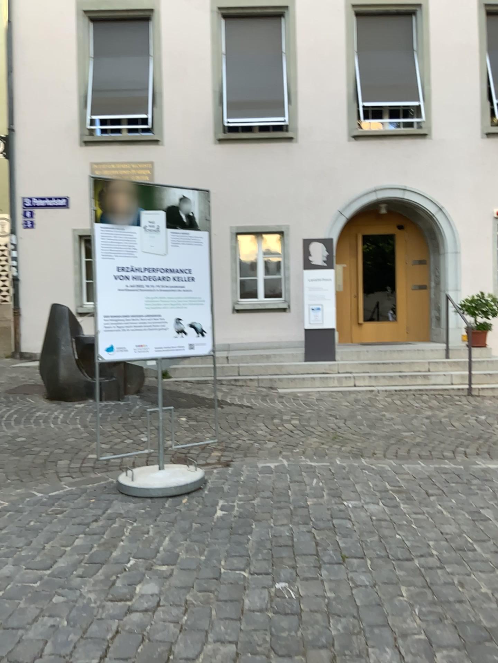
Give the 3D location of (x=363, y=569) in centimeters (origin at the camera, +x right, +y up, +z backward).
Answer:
(56, -120, -271)

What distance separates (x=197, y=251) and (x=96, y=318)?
3.02ft

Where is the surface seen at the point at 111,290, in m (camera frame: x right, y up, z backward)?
(-0.97, 0.24, -3.93)

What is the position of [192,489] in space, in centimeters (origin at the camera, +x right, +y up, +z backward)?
(-40, -118, -395)

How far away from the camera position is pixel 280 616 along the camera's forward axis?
7.51 feet

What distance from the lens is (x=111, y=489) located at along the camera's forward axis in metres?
3.88

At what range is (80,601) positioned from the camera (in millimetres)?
2400

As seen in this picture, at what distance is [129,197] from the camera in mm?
4023

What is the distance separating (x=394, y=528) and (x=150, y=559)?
4.68 feet

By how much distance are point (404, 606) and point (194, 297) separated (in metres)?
2.58

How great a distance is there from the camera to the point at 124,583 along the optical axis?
2.56m

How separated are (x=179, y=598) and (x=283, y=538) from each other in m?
0.82

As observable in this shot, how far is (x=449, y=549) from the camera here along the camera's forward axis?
2.99 meters

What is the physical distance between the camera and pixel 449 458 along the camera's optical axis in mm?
4902

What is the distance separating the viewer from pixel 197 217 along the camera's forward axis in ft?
13.9

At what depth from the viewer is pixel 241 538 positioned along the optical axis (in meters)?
3.09

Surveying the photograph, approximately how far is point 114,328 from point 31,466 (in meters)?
1.44
